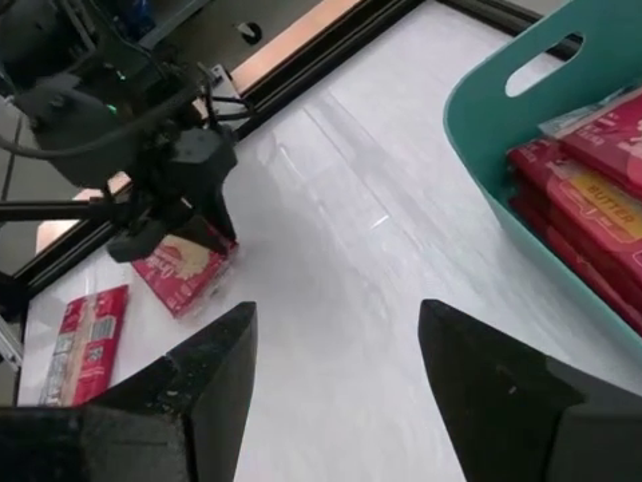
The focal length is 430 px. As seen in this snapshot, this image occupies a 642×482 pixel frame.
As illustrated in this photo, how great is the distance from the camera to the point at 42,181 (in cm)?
283.0

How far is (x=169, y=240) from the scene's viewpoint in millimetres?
484

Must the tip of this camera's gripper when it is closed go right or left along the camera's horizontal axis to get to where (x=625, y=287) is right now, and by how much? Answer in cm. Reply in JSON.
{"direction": "right", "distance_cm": 16.9}

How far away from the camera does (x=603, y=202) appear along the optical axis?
271 mm

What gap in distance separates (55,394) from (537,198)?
0.527m

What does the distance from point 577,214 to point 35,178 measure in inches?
135.40

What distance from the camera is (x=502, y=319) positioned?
12.79 inches

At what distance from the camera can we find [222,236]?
0.463 meters

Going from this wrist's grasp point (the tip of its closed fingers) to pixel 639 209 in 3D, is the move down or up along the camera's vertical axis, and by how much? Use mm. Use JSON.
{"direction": "up", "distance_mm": 37}

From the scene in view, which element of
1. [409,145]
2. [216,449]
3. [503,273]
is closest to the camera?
[216,449]

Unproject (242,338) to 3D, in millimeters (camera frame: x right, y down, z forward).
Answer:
(-16, 19, 84)

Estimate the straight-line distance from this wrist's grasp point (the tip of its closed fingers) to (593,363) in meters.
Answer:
0.252

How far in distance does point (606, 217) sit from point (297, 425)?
0.262m

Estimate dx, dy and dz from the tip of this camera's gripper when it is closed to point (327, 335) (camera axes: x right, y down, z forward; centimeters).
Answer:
(0.1, 6.3, 27.0)

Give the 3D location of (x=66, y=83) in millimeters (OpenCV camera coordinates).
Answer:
(-183, -113, 299)

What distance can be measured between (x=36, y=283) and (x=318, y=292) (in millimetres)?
476

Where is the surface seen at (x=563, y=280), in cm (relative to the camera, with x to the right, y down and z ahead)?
(14.8, 2.4, 27.2)

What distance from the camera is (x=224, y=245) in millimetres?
458

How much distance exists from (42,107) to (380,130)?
32.5cm

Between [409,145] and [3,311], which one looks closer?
[409,145]

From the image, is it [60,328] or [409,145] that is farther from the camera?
[60,328]

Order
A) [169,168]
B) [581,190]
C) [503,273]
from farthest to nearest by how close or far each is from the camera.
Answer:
1. [169,168]
2. [503,273]
3. [581,190]

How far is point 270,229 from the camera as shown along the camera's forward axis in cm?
47.8

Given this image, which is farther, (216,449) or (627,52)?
(627,52)

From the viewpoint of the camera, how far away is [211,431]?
0.067 metres

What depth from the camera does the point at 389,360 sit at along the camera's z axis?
1.129 feet

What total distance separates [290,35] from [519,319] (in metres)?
0.549
